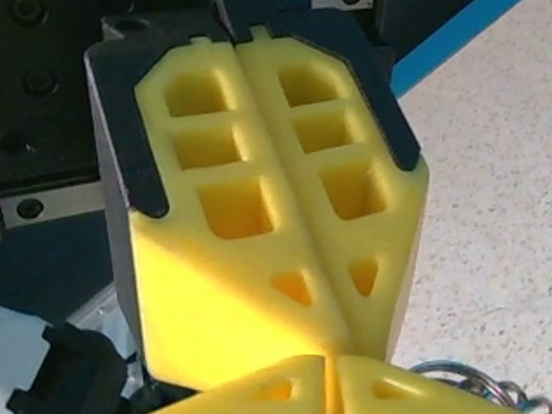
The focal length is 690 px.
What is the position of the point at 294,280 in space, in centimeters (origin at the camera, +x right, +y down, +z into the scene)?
(0.3, 1.0, 10.1)

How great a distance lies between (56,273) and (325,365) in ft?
2.548

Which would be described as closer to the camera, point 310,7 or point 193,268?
point 193,268

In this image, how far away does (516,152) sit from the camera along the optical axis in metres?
0.514

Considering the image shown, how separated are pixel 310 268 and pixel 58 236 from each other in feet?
2.419

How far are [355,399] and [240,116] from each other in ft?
0.173

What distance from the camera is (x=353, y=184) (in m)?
0.114

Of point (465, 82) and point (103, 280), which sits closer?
point (465, 82)

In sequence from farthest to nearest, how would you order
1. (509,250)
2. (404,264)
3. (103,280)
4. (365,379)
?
(103,280) > (509,250) > (404,264) > (365,379)

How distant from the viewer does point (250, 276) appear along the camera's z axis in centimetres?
9.9

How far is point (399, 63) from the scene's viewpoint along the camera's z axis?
74.5 centimetres

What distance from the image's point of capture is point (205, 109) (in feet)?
0.395

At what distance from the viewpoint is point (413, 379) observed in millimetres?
83

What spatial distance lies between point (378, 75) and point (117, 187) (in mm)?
51

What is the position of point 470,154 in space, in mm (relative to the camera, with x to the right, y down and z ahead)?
(159, -43, 549)

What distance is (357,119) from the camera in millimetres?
118

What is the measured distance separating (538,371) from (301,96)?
1.059 feet

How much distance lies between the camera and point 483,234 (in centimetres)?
48.5

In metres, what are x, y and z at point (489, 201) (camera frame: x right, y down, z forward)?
(0.159, -0.004, 0.501)

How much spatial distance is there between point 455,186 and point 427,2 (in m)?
0.274

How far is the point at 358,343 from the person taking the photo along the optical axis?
0.097 metres

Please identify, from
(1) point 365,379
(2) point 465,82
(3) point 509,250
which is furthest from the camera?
(2) point 465,82

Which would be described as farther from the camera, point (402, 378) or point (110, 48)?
point (110, 48)
